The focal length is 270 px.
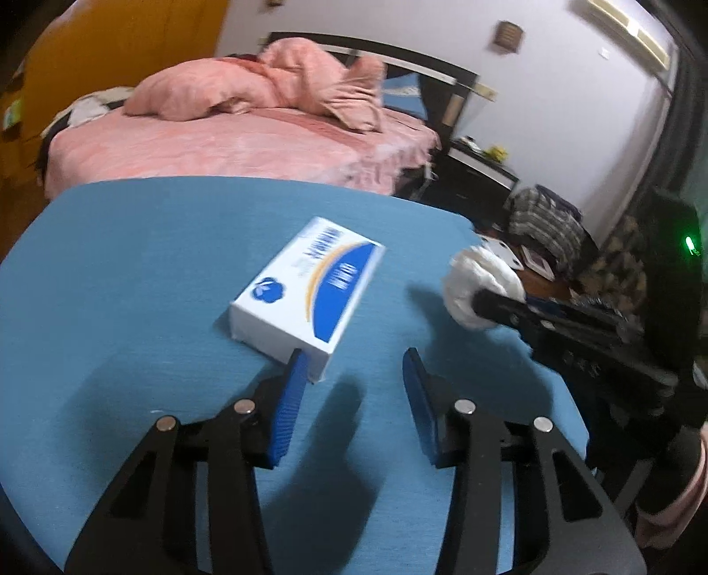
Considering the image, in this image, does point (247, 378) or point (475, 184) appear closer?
point (247, 378)

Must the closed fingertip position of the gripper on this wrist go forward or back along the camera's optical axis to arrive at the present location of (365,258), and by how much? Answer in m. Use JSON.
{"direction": "forward", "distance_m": 0.036}

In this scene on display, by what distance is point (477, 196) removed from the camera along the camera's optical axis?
1572 mm

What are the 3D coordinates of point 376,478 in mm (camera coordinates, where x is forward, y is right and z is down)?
(109, 10, 91)

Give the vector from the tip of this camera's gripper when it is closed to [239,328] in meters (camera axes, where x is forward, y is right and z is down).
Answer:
(0.001, -0.061, -0.015)

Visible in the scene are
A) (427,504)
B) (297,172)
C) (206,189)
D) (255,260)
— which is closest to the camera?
(427,504)

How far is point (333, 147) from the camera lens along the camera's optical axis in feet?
2.11

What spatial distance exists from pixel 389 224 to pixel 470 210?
5.284 ft

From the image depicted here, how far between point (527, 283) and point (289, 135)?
148.5 centimetres

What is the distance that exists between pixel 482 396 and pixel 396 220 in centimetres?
20.7

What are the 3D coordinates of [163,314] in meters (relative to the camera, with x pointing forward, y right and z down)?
(0.135, -0.118, 0.015)

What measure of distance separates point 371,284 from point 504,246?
1.76m

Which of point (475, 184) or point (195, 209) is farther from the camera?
point (475, 184)

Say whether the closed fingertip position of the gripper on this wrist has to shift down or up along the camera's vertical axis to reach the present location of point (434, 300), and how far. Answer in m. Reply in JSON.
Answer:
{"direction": "up", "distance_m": 0.026}

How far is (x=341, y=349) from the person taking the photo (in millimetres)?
159

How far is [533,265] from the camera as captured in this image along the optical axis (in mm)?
1547

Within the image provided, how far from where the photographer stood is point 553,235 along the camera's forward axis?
60.78 inches

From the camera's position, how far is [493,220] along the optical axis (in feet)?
5.30

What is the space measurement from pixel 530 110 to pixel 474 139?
540 millimetres

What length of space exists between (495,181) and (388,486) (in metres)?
1.79

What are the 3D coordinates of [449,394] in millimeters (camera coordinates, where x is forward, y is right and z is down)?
(81, 31, 34)

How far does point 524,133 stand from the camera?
1464 mm

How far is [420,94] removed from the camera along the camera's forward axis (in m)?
1.49

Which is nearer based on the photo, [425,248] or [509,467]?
[509,467]

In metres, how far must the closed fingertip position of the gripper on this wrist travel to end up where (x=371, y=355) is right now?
0.03

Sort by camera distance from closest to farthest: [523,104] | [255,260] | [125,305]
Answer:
[125,305]
[255,260]
[523,104]

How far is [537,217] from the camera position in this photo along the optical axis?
1.54 m
